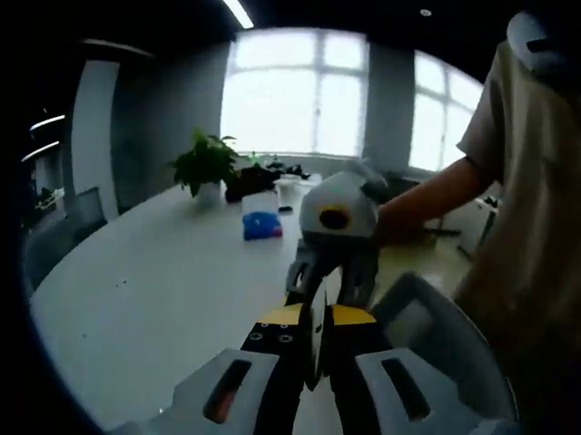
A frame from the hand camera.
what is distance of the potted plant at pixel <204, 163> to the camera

~0.75 meters

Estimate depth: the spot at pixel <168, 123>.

~1.79 meters

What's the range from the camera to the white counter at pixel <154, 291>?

~0.33 meters

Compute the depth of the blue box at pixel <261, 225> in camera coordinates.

~0.61 meters

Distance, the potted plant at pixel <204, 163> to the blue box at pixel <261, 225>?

~0.45 meters

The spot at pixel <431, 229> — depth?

~2.37 meters

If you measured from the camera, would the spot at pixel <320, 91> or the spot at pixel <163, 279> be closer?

the spot at pixel <163, 279>

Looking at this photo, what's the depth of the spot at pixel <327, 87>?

~1.80 meters

